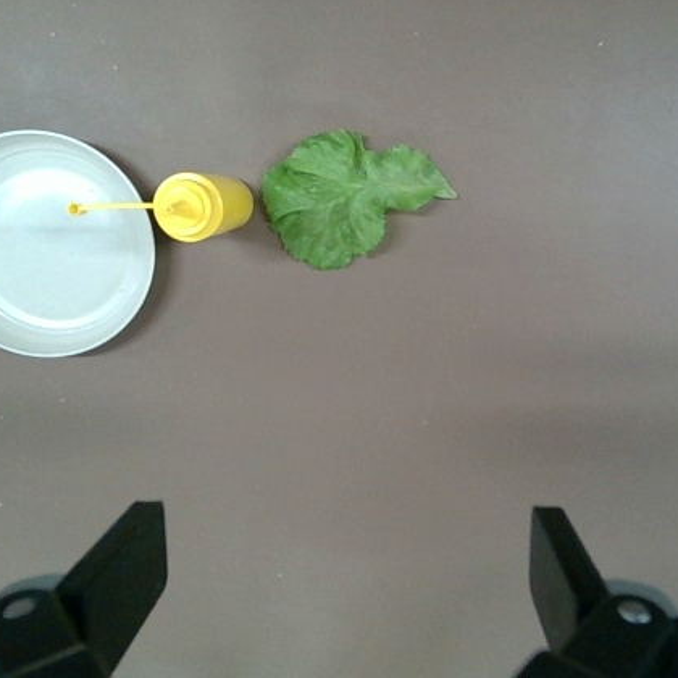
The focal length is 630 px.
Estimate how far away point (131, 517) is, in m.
0.14
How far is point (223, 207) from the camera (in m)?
0.44
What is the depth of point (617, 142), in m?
0.57
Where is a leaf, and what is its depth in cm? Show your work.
Location: (328, 197)
Edge pixels: (278, 234), (411, 148)
Size in the image = √((411 - 278)² + (234 - 148)²) = 158 px
True size ≈ 14.1 cm
Depth = focal length · true size / size in the image = 630 · 14.1 / 158 = 56.2 cm
